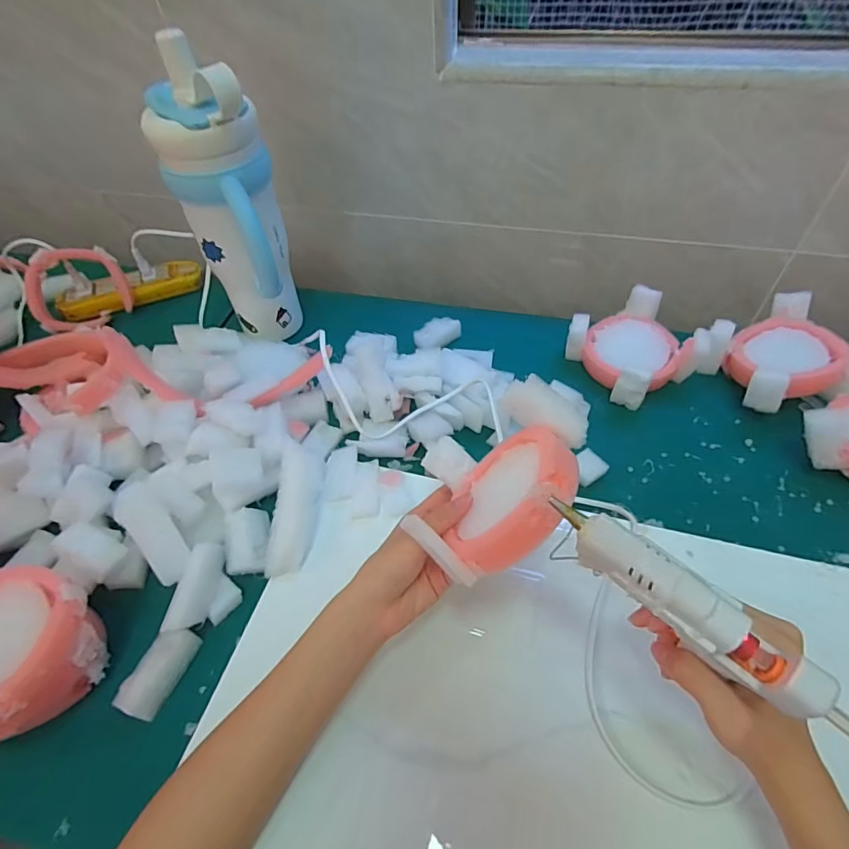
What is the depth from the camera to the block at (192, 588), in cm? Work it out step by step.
Opposite edges: (214, 543), (180, 630)
Physical span parallel to the image plane ≈ 7.4 cm
Span in the image = √((214 - 180)² + (630 - 543)²) = 93 px
Focal length ≈ 480 px
Depth = focal length × physical span / span in the image = 480 × 7.4 / 93 = 38.2 cm
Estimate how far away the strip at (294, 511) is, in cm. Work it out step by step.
Opposite edges: (300, 444), (279, 576)
Physical span parallel to the image plane ≈ 11.8 cm
Span in the image = √((300 - 279)² + (576 - 444)²) = 134 px
Depth = focal length × physical span / span in the image = 480 × 11.8 / 134 = 42.3 cm
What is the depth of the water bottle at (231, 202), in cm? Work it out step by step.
Opposite edges: (160, 29), (292, 336)
Physical span parallel to the image plane ≈ 34.3 cm
Span in the image = √((292 - 160)² + (336 - 29)²) = 334 px
Depth = focal length × physical span / span in the image = 480 × 34.3 / 334 = 49.3 cm
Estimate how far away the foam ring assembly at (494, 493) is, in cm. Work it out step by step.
Opposite edges: (433, 561), (572, 452)
Physical span parallel to the image plane ≈ 11.5 cm
Span in the image = √((572 - 433)² + (561 - 452)²) = 177 px
Depth = focal length × physical span / span in the image = 480 × 11.5 / 177 = 31.2 cm
